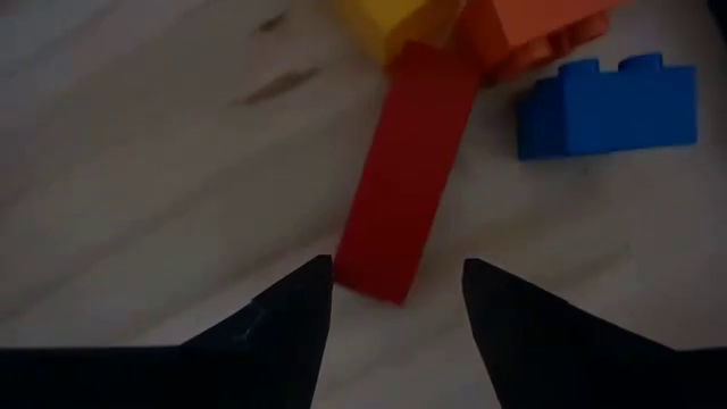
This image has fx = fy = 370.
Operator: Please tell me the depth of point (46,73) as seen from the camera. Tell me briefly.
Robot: It's 125 millimetres away.
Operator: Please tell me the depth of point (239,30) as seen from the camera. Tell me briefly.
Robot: It's 122 millimetres away.
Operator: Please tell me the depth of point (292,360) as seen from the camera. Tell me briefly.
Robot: It's 67 millimetres away.
